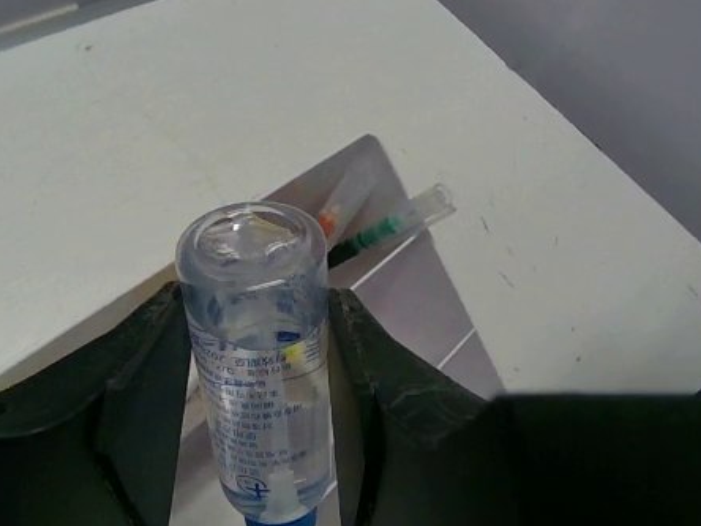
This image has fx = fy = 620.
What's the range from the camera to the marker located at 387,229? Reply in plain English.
About 11.5 in from the camera.
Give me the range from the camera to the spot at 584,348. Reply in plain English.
I'd estimate 17.6 in.
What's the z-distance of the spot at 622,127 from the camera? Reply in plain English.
Roughly 22.8 in.
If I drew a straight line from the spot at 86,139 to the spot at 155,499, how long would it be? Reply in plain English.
Best guess: 12.8 in.
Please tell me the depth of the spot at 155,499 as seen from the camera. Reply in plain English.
Estimated at 4.1 in.
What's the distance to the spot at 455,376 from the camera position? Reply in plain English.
Depth: 12.9 in.
